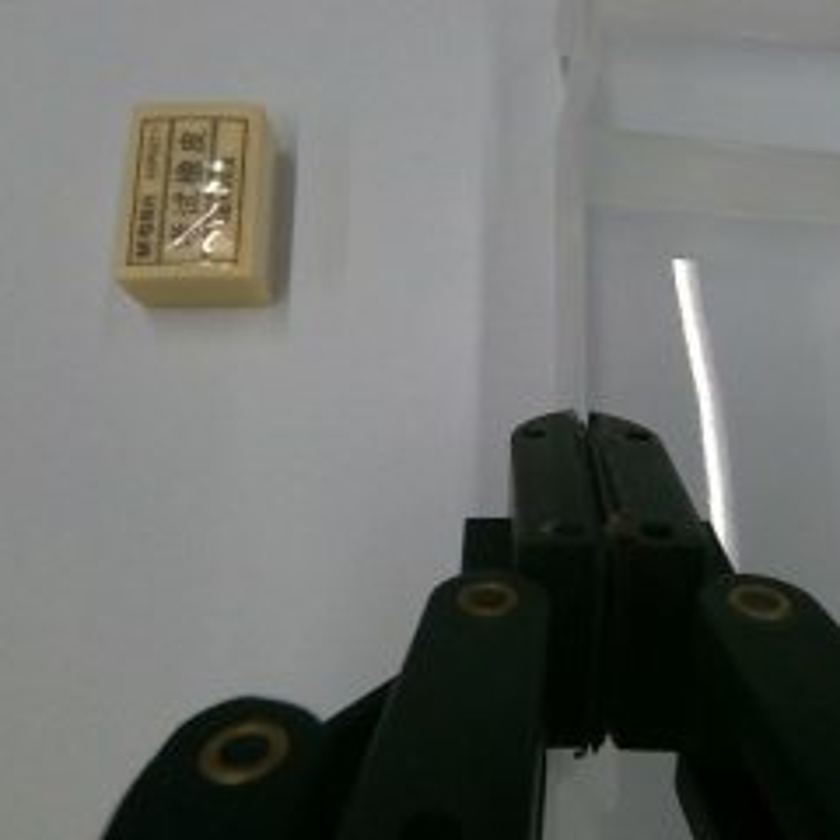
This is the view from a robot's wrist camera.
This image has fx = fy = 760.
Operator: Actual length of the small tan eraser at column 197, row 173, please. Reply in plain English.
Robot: The estimated length of the small tan eraser at column 197, row 173 is 1.3 in.
